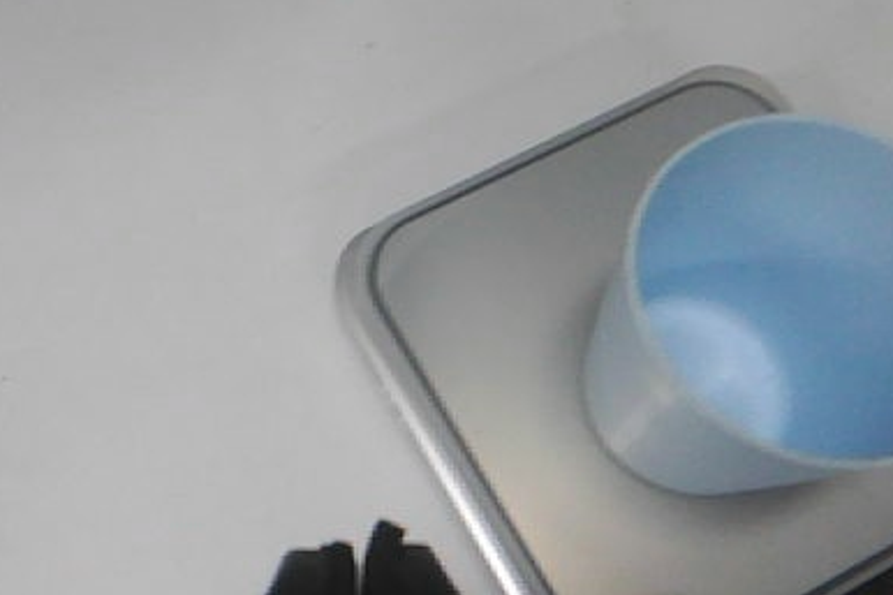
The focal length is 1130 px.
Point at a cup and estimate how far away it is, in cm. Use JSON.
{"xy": [803, 313], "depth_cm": 28.2}
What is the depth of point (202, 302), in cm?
34.7
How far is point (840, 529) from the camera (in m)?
0.30
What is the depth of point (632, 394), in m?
0.25
